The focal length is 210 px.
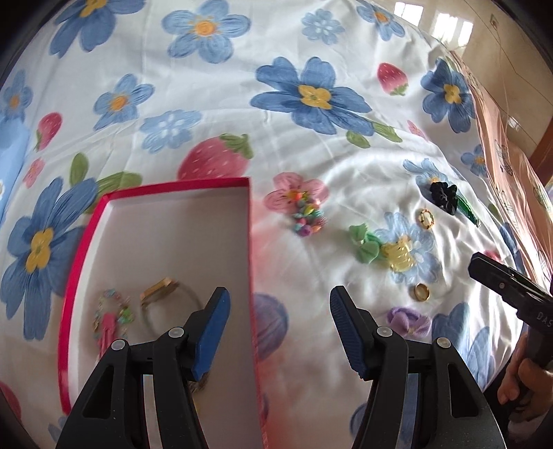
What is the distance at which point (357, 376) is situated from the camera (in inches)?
5.80

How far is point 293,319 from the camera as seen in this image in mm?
180

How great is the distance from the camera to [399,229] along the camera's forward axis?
0.833ft

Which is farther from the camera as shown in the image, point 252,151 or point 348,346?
point 252,151

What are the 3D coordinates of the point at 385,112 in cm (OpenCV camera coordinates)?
(27.6, -32.4, 43.9)

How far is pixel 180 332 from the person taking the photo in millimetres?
79

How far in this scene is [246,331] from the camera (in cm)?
17.0

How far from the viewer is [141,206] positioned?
0.235m

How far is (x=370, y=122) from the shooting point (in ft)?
1.322

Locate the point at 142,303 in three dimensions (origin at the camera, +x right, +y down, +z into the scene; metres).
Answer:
(-0.124, 0.061, 0.158)

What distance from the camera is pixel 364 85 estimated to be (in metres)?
0.438

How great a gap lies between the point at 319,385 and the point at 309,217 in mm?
176

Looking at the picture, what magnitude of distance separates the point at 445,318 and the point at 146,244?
356 mm

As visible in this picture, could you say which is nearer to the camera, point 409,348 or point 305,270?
point 409,348

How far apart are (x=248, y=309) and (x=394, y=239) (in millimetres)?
194

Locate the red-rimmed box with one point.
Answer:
(247, 242)

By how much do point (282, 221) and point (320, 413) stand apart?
19.9 centimetres

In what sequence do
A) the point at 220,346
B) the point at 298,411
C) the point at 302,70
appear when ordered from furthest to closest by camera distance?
the point at 302,70, the point at 220,346, the point at 298,411
